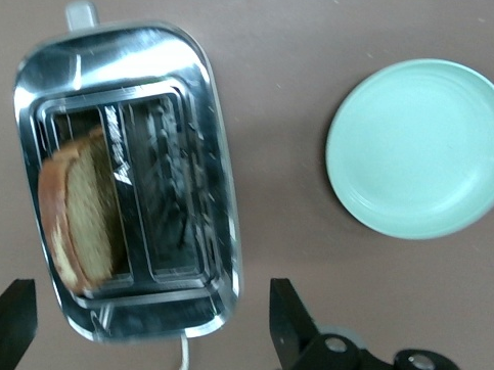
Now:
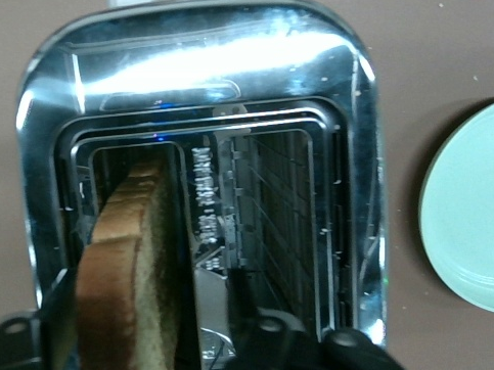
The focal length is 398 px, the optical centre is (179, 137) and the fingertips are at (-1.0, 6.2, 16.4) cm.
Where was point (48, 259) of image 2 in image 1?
[35, 176]
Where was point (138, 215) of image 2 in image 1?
[78, 147]
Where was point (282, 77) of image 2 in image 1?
[149, 67]
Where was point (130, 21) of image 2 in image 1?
[66, 43]
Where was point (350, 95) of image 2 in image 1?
[189, 75]
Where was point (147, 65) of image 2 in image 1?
[76, 66]
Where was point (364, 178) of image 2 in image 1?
[202, 121]
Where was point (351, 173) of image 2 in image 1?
[194, 118]
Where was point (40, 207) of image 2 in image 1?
[28, 147]
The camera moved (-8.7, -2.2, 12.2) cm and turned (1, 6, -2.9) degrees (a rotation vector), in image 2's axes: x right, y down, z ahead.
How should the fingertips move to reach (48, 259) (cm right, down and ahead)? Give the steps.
Same point in image 1: (35, 176)
Lens distortion: small
With the camera's turn undone = (35, 176) rotated by (-1, -6, 2.9) degrees = (-17, 176)
Parallax in y = 176 - 259 = -83 px
Pixels from centre = 176 - 137 = 39 px
Depth = (focal length × move down - pixels from centre × move ahead) / parallax = (398 × (-2.2) - 39 × 12.2) / (-83) = (-875.6 - 475.8) / (-83) = -1351.4 / (-83) = 16.3 cm
Right of the camera = (x - centre x) × depth / focal length = (48 - 179) × 16.3 / 398 = -5.4 cm
Down from the camera = (y - centre y) × depth / focal length = (259 - 137) × 16.3 / 398 = 5.0 cm
From the fingertips = (right, down, depth) - fingertips = (-5.4, 5.0, 16.3) - (-1.0, 6.2, 16.4) = (-4.4, -1.2, -0.1) cm
Would closing now pinch that exact spot? maybe
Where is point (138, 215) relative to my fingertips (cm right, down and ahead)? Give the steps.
Same point in image 1: (78, 147)
Lens distortion: small
With the camera's turn undone = (78, 147) rotated by (-1, -6, 2.9) degrees = (32, 148)
Parallax in x = 32 - 138 = -106 px
Pixels from centre = 32 - 179 = -147 px
Depth = (focal length × move right - pixels from centre × move ahead) / parallax = (398 × (-8.7) - (-147) × 12.2) / (-106) = (-3462.6 - (-1793.4)) / (-106) = -1669.2 / (-106) = 15.7 cm
Right of the camera = (x - centre x) × depth / focal length = (138 - 179) × 15.7 / 398 = -1.6 cm
Down from the camera = (y - centre y) × depth / focal length = (215 - 137) × 15.7 / 398 = 3.1 cm
From the fingertips = (right, down, depth) - fingertips = (-1.6, 3.1, 15.7) - (-1.0, 6.2, 16.4) = (-0.6, -3.1, -0.7) cm
Would closing now pinch that exact spot? no
